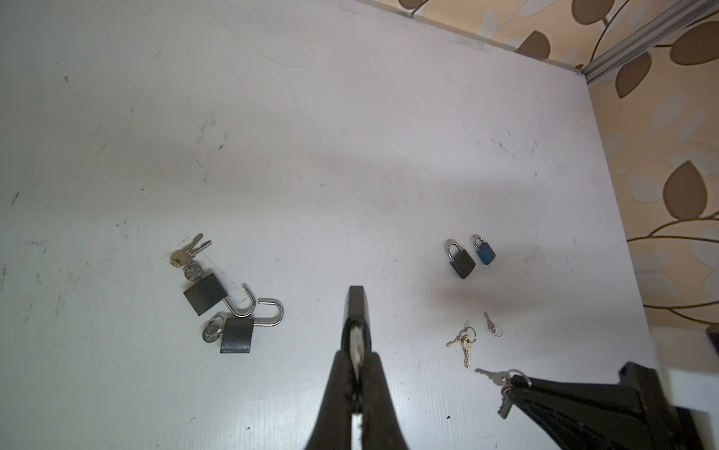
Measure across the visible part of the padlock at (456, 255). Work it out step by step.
Actual size ≈ 5.2 cm
Edges: (447, 243), (469, 272)
Size in pixels = √((469 - 447)² + (272 - 243)²) = 36 px
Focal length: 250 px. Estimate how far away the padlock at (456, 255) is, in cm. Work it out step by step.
Distance = focal length × actual size / size in pixels = 250 × 5.2 / 36 = 36.1 cm
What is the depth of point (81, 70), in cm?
27.6
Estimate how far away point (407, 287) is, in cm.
35.1
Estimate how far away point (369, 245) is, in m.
0.345
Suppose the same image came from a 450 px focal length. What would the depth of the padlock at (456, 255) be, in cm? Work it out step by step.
Distance = focal length × actual size / size in pixels = 450 × 5.2 / 36 = 65.0 cm
